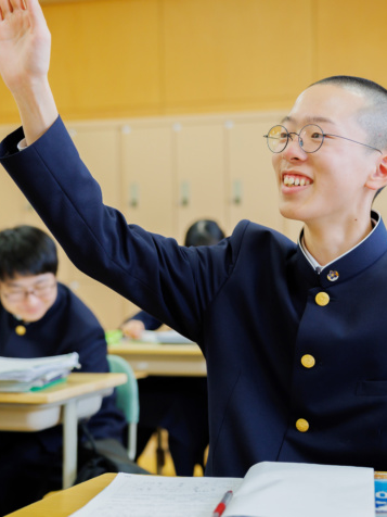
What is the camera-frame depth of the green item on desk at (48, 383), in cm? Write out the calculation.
Edges: (30, 390), (66, 377)
Physical size across the line of sight ≈ 11.7 cm
Size in the image = √((66 - 30)² + (390 - 377)²) = 38 px
Focal length ≈ 740 px
Distance = focal length × physical size / size in the image = 740 × 11.7 / 38 = 227.8 cm
